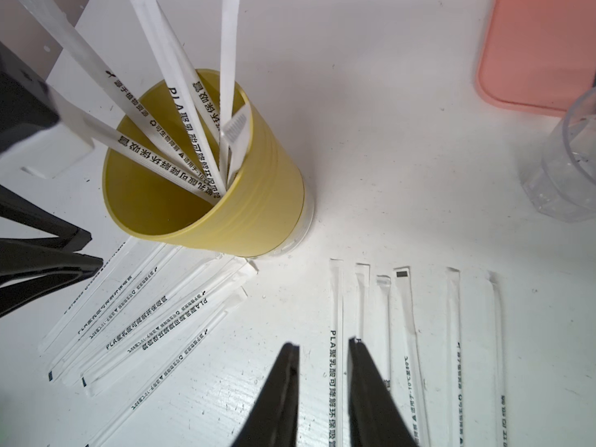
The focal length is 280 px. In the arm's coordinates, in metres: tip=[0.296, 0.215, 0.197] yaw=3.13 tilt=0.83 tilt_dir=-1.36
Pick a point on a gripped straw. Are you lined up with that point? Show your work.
Gripped straw: pixel (183, 100)
Going straight down, the gripper lands at: (365, 322)
Gap right in the image ~ -0.085 m
Gap up in the image ~ 0.120 m
Image right, in the arm's axes = (cos(yaw), sin(yaw)) = (cos(3.13), sin(3.13)) = (-1.000, 0.012)
Image up, in the arm's axes = (-sin(yaw), cos(yaw)) = (-0.012, -1.000)
Move = gap right * image right + gap up * image up = -0.085 * (-1.000, 0.012) + 0.120 * (-0.012, -1.000) = (0.084, -0.121) m
New position = tip + move = (0.296, 0.215) + (0.084, -0.121) = (0.380, 0.094) m
Distance to move = sqrt(0.084**2 + (-0.121)**2) = 0.147 m
Lined up (within 0.02 m)? 0.147 >= 0.02, so no
